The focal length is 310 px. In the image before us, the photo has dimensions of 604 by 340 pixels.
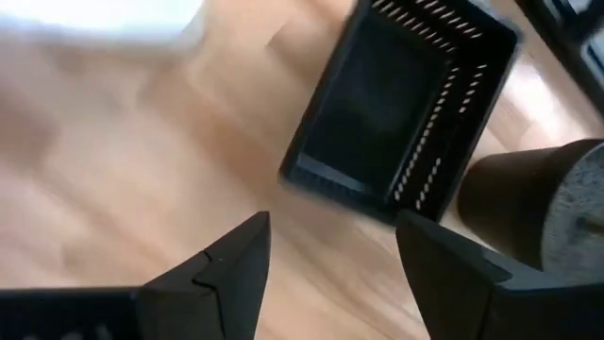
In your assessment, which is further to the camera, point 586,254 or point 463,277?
point 586,254

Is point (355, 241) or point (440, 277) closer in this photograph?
point (440, 277)

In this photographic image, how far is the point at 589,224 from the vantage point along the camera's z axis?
207mm

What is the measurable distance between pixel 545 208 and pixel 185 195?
24.7 centimetres

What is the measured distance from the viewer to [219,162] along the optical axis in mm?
232

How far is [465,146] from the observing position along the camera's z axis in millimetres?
216

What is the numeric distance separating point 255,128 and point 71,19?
0.457 feet

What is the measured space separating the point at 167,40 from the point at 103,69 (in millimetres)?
47

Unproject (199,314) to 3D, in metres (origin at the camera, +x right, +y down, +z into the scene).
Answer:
(-0.018, 0.024, 0.050)

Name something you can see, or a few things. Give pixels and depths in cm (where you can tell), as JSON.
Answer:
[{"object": "black mesh basket", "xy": [396, 104]}, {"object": "dark pot", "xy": [538, 197], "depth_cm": 19.6}]

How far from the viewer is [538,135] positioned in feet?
0.97

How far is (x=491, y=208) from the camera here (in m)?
0.24

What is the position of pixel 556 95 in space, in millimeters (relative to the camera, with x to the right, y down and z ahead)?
(245, -74, 296)

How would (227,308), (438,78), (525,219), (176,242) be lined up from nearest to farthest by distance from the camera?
(227,308), (525,219), (176,242), (438,78)

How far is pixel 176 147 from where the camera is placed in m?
0.22

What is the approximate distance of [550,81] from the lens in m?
0.29

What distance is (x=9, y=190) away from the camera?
0.665 ft

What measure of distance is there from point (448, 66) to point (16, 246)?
13.97 inches
